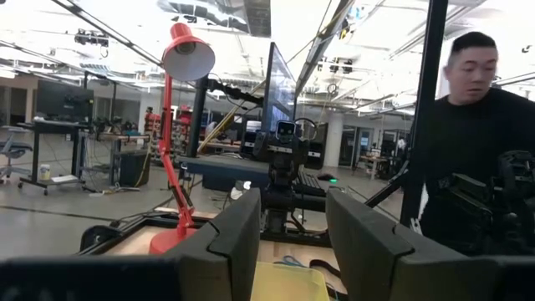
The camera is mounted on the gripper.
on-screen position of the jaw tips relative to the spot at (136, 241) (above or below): above
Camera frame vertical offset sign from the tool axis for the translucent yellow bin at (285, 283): down
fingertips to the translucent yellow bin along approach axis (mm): 230
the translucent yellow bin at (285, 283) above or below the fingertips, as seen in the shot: below
